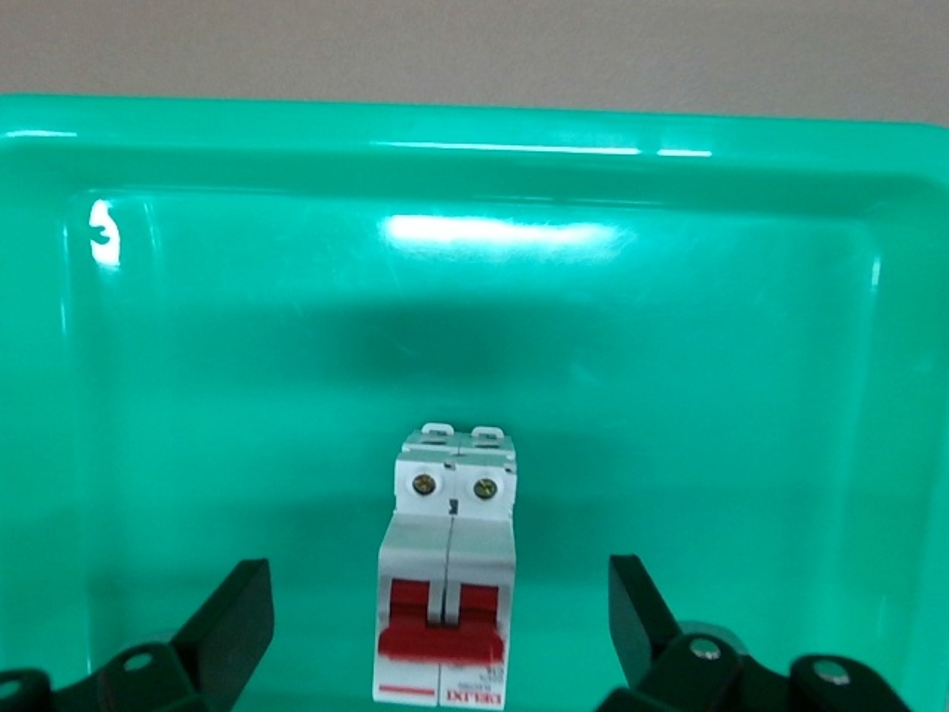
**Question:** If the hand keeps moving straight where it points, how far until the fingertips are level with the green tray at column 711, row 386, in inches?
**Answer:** Something like 1.8 in.

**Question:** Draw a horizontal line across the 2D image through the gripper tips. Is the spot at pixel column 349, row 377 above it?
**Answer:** Yes.

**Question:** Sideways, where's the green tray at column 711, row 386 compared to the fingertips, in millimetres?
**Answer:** Looks like 94 mm to the right.

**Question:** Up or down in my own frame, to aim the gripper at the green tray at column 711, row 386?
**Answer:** For pointing at the green tray at column 711, row 386, the required vertical shift in the gripper's frame is up.

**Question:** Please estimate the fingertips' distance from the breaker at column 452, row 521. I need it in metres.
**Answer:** The fingertips are 0.013 m from the breaker at column 452, row 521.

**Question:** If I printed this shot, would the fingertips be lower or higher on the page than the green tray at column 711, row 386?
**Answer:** In the shot, the fingertips appear lower than the green tray at column 711, row 386.

